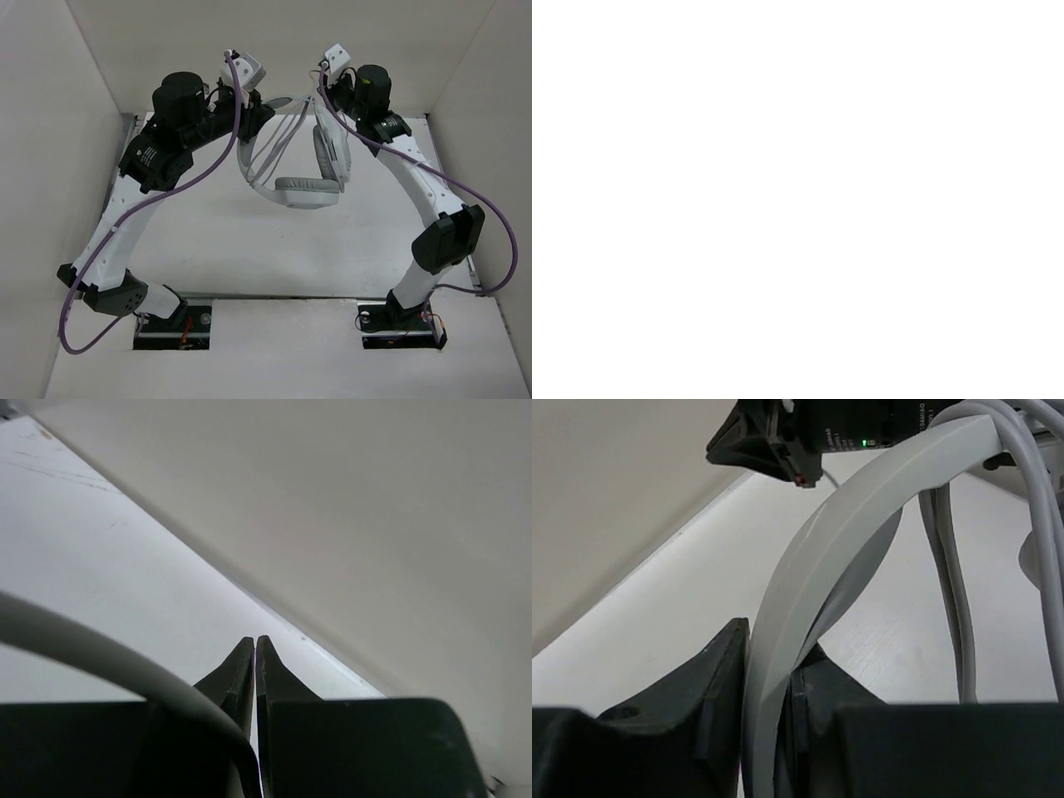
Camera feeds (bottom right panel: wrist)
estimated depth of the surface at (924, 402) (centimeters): 26.4
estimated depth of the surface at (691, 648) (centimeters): 68.1
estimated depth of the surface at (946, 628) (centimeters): 67.1
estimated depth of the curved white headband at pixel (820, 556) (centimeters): 9.4
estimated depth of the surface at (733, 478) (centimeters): 85.0
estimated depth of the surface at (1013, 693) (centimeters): 61.5
